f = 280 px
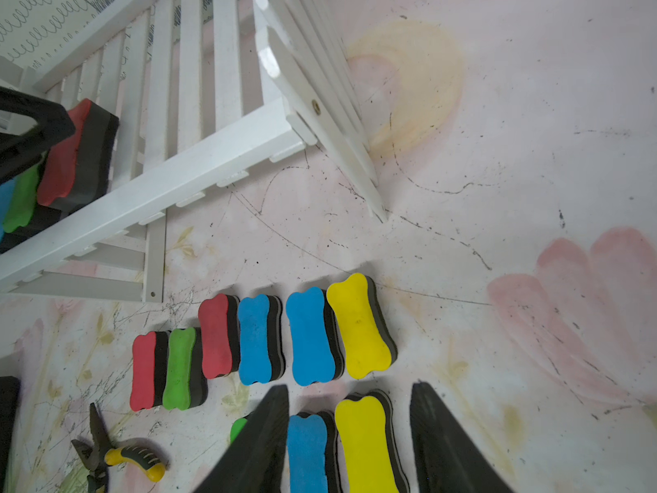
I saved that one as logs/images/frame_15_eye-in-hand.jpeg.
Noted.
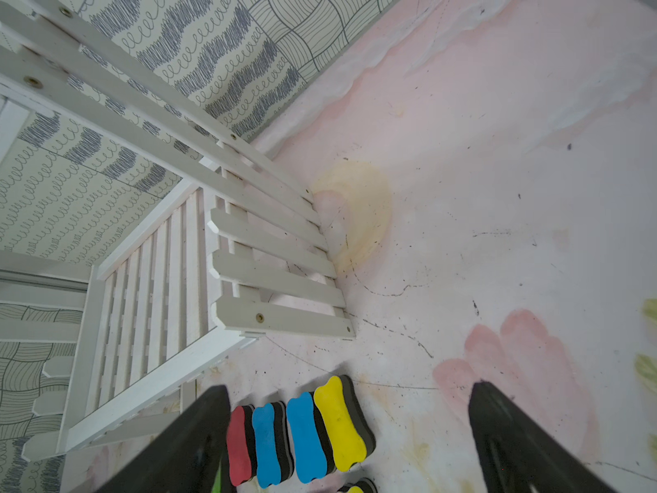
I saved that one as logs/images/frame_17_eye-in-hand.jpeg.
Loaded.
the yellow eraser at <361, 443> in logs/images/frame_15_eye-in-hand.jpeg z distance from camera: 19.6 centimeters
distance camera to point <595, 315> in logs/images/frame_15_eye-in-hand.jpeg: 16.7 centimeters
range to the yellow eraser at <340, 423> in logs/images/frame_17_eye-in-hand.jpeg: 26.5 centimeters
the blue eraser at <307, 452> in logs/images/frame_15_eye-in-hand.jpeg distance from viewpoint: 21.2 centimeters
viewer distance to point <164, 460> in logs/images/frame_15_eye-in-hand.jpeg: 29.4 centimeters
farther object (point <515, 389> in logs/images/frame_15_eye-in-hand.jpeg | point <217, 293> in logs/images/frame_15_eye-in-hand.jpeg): Point <217, 293> in logs/images/frame_15_eye-in-hand.jpeg
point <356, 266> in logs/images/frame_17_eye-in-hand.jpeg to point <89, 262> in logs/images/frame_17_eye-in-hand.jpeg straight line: 80.0 centimeters
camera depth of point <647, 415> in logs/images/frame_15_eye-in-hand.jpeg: 14.8 centimeters
